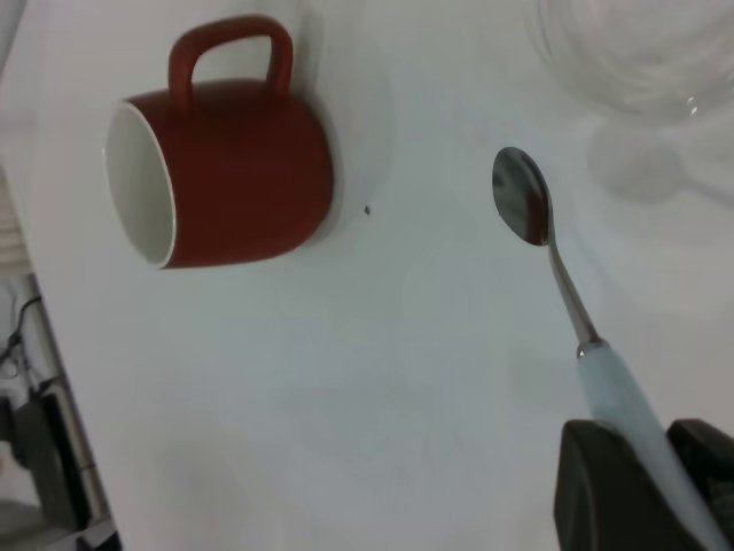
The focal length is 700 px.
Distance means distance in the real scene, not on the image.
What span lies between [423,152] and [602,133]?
8.6cm

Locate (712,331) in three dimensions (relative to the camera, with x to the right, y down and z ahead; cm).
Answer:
(11.1, 1.6, 22.1)

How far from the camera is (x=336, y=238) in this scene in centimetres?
36.5

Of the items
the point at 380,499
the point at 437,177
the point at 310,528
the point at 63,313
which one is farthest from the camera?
the point at 63,313

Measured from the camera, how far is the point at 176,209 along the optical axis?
0.999 ft

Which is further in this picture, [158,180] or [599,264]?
[158,180]

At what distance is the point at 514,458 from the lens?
0.988 ft

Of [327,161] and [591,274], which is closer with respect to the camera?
[591,274]

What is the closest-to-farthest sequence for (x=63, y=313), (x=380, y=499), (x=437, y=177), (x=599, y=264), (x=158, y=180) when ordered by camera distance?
(x=599, y=264) → (x=437, y=177) → (x=158, y=180) → (x=380, y=499) → (x=63, y=313)

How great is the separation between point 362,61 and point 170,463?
0.46 metres

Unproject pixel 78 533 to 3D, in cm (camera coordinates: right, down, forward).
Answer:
(-49.6, 44.2, 123.8)

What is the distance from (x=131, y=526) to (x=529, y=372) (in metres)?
0.66

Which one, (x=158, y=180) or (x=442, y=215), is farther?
(x=158, y=180)

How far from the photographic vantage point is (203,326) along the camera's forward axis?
1.705 ft

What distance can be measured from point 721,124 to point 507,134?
7.8 cm

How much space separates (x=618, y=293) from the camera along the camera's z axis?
24.4cm

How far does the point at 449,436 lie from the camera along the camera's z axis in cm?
33.2

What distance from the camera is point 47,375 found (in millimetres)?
1213

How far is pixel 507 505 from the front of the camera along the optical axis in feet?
1.02

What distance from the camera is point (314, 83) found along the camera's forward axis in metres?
0.35

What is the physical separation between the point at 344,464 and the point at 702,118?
10.95 inches

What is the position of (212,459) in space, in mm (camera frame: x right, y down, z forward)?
(-120, 144, 567)

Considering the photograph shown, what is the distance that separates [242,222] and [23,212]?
24.65 inches
